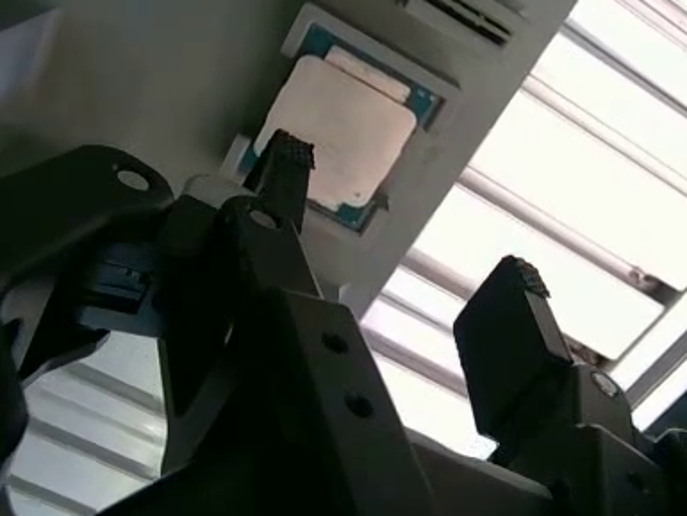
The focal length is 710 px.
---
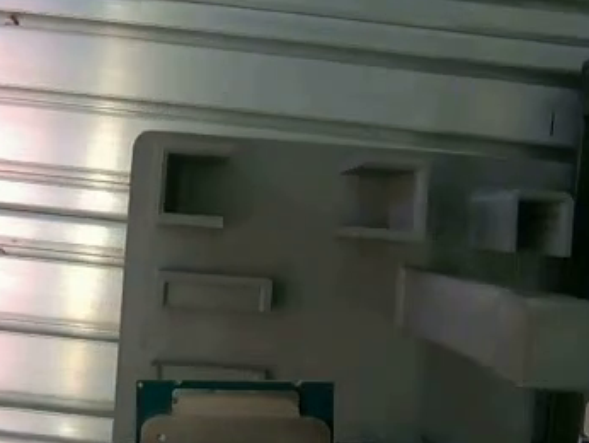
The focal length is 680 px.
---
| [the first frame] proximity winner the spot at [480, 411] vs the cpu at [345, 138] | The spot at [480, 411]. |
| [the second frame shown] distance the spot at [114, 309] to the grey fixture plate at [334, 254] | 4.6 in. |
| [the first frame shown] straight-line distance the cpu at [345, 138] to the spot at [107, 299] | 5.3 in. |
